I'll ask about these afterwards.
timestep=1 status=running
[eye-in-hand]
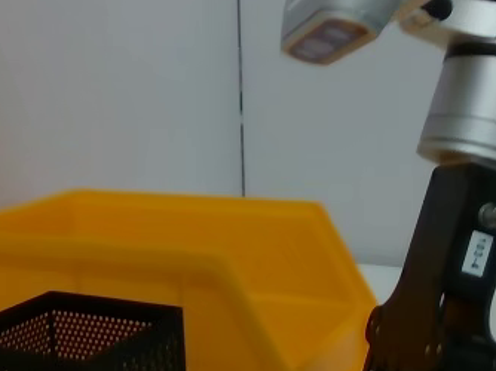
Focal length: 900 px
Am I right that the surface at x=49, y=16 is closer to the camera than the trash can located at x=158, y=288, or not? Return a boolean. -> False
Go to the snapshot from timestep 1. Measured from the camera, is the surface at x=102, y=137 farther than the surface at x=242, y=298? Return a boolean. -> True
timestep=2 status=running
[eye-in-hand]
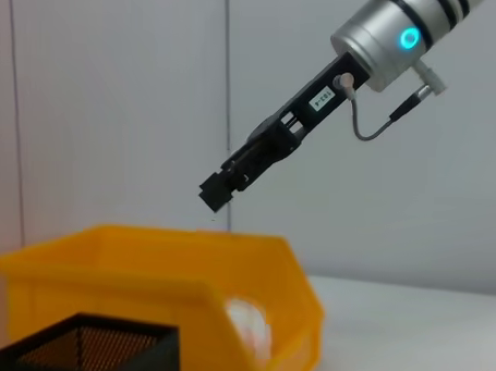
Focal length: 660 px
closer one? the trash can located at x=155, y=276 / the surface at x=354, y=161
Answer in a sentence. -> That would be the trash can located at x=155, y=276.
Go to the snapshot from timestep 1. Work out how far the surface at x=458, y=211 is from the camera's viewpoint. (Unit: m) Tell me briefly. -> Estimated at 0.360 m.
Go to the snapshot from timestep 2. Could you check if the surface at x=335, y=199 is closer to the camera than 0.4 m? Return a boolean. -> False
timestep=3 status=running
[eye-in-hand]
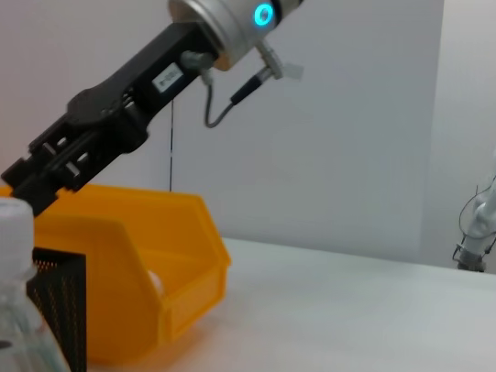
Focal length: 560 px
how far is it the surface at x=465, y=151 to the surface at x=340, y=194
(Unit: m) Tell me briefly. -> Estimated: 1.797 m.
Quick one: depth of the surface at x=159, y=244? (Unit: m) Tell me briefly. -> Approximately 0.544 m.
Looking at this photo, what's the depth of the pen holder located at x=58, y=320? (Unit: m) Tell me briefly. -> Depth: 0.331 m.
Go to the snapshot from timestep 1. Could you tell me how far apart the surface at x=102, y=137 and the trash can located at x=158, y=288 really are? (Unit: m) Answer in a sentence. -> My estimate is 0.288 m.
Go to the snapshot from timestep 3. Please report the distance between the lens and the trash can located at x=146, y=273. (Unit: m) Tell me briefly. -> Around 0.407 m.
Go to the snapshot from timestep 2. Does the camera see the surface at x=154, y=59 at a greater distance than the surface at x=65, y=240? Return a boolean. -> True
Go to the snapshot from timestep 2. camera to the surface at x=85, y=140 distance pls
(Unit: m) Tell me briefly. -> 0.640 m or so.
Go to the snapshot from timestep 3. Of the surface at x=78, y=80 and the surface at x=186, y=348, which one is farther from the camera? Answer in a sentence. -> It's the surface at x=78, y=80.
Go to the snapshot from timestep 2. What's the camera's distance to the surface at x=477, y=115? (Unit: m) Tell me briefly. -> Around 0.804 m.
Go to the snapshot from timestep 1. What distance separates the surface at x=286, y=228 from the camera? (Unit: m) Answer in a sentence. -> The depth is 0.549 m.
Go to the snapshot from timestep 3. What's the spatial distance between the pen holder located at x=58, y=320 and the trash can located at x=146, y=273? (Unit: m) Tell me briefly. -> Just about 0.086 m.
